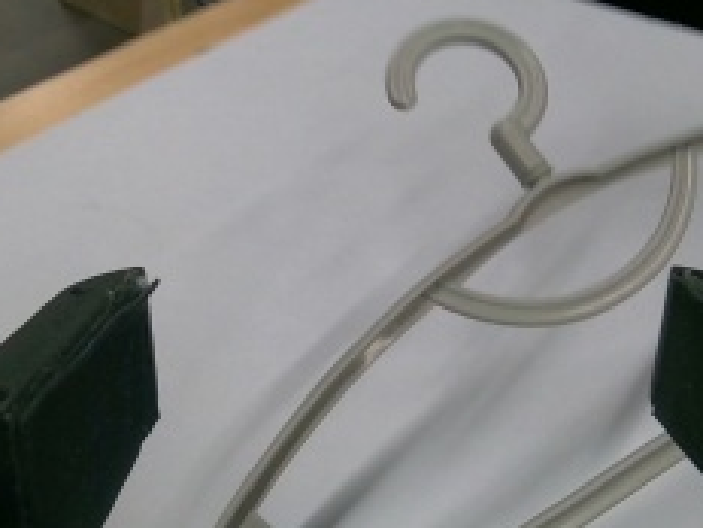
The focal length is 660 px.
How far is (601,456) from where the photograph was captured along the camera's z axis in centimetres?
27.1

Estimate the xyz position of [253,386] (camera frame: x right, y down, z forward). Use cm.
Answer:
(-4.4, 5.5, 29.5)

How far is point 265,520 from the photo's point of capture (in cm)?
25.2

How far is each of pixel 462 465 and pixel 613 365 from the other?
9.0 cm

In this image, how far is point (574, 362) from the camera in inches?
12.00

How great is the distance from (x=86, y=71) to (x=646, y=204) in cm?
42.7

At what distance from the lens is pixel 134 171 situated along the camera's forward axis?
408mm

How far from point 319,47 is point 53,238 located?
0.862ft

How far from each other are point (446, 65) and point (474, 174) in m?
0.134

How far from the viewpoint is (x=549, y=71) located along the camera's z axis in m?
0.489

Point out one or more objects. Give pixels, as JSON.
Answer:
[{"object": "hook", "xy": [465, 31]}]

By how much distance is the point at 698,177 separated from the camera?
1.309 feet

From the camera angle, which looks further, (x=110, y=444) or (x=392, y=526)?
(x=392, y=526)

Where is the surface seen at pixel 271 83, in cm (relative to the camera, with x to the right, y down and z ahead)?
(-5.9, -13.2, 48.1)

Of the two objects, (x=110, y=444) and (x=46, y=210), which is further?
(x=46, y=210)

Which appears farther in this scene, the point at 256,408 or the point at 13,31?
the point at 13,31

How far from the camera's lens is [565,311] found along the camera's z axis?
318 mm

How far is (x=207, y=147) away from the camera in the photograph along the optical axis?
16.74 inches
